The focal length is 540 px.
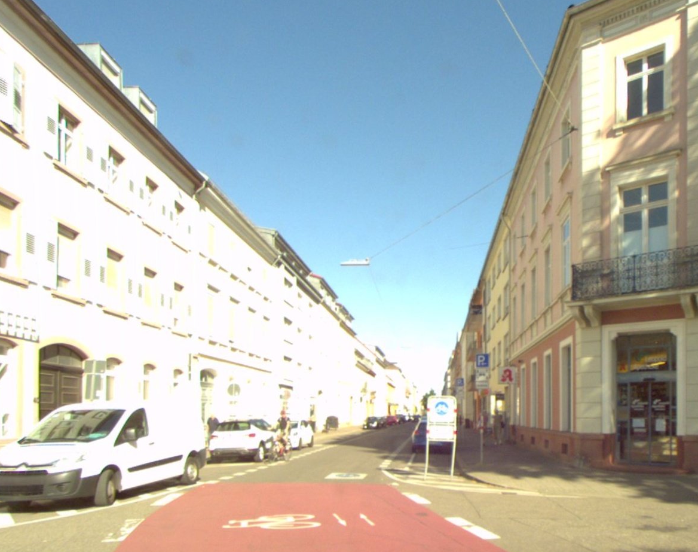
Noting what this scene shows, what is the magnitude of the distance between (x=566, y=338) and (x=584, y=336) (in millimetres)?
2095

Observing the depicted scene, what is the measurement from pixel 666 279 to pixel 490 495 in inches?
274

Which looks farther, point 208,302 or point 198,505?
point 208,302

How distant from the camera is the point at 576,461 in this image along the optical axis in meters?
13.3

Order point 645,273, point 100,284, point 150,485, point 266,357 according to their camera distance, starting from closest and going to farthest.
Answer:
point 150,485 → point 645,273 → point 100,284 → point 266,357

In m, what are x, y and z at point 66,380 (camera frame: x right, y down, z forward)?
(-8.41, 3.25, 17.27)

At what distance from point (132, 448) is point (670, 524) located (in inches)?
369

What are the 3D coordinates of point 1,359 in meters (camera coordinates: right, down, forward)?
(-8.96, 2.30, 15.35)

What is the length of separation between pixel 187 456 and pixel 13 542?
470cm

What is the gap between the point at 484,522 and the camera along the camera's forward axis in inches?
305

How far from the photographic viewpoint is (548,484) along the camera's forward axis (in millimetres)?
11528

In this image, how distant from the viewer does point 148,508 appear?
9694 millimetres

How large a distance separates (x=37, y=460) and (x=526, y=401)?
19579mm

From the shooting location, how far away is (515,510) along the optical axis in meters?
8.83

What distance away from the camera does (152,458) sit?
424 inches

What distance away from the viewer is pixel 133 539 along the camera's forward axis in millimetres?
7120

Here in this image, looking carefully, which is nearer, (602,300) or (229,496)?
(229,496)

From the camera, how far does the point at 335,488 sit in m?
11.9

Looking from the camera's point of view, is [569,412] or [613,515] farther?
[569,412]

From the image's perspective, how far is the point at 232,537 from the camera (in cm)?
697

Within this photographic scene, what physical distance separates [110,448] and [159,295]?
13.7 metres

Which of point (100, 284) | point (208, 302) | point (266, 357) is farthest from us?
point (266, 357)

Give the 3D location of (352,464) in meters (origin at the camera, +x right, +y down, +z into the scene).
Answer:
(0.11, 6.26, 17.49)
